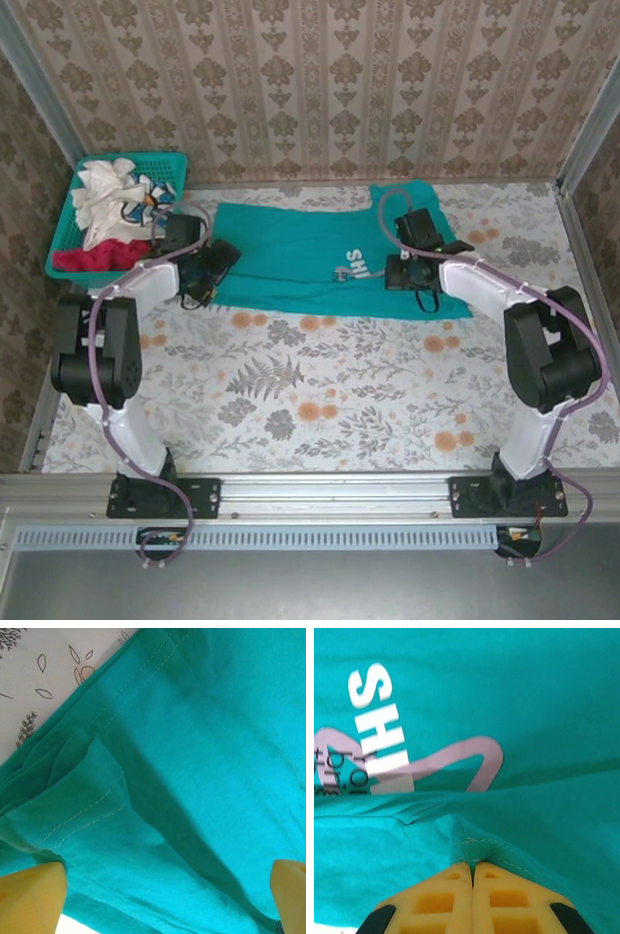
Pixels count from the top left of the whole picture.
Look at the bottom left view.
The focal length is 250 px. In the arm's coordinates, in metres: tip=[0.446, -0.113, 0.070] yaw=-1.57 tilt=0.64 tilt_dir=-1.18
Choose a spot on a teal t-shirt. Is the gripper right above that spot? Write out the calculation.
Teal t-shirt: at (225, 755)
Spot straight below the gripper: (136, 847)
Gap right in the image ~ 0.082 m
Gap up in the image ~ 0.033 m
Image right, in the arm's axes = (cos(yaw), sin(yaw)) = (cos(-1.57), sin(-1.57)) = (0.001, -1.000)
Image up, in the arm's axes = (-sin(yaw), cos(yaw)) = (1.000, 0.001)
Move = gap right * image right + gap up * image up = 0.082 * (0.001, -1.000) + 0.033 * (1.000, 0.001) = (0.033, -0.082) m
Target = tip + move = (0.446, -0.113) + (0.033, -0.082) = (0.479, -0.195) m
Distance to move = sqrt(0.033**2 + (-0.082)**2) = 0.088 m
Lined up (within 0.02 m)? 0.088 >= 0.02, so no
